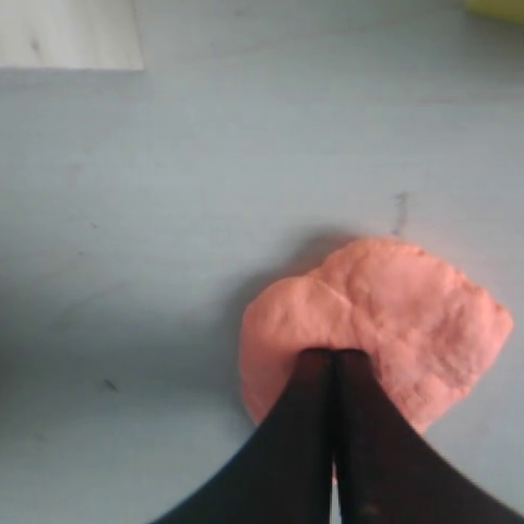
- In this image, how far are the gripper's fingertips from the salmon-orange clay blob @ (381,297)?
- 25 mm
